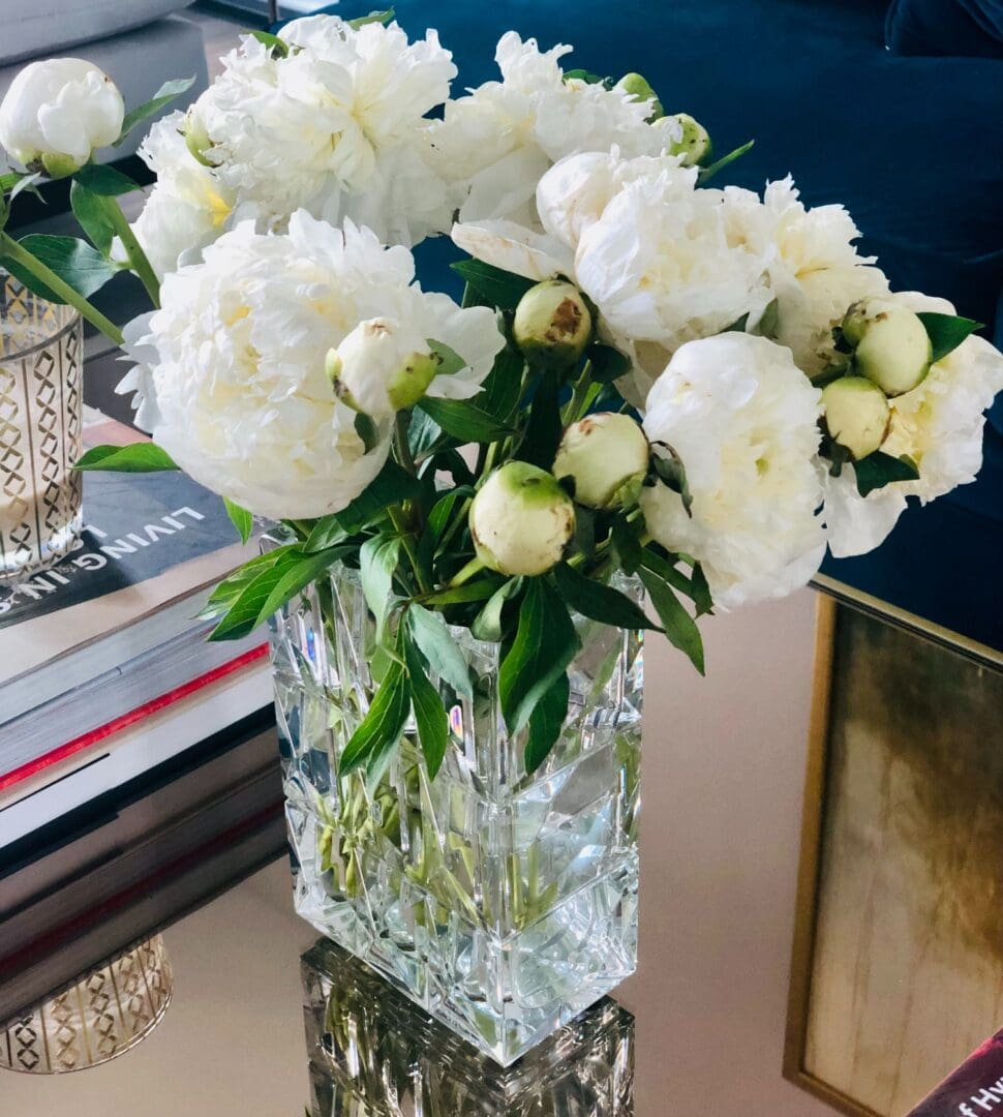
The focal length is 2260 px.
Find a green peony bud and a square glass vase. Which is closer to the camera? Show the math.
Green peony bud: at (520, 519), depth ≈ 84.1 cm
Square glass vase: at (465, 834), depth ≈ 105.9 cm
Comparison: 84.1 < 105.9
Closer: green peony bud
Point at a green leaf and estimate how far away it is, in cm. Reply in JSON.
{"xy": [535, 653], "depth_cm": 91.3}
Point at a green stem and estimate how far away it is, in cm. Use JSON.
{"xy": [133, 250], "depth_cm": 103.8}
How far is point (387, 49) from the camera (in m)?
0.939
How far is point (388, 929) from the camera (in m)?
1.134
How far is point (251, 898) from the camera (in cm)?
123.5
